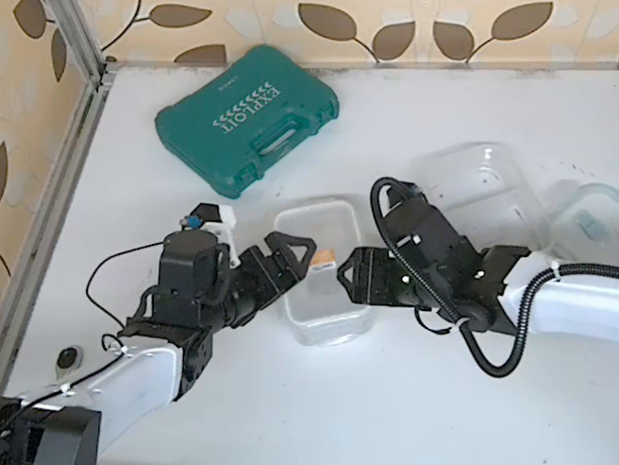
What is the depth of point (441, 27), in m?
1.203
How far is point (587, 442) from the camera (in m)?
0.876
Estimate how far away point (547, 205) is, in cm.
102.7
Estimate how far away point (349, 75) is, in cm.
123.0
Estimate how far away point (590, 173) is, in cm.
108.5
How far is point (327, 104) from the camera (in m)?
1.119
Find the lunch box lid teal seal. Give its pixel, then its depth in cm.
(595, 217), 102.7 cm
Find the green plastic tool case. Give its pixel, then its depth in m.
(233, 132), 1.076 m
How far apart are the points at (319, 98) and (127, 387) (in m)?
0.633
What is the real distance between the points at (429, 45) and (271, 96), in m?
0.305
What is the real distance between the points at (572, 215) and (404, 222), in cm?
41.5
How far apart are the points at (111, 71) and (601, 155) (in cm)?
86.1
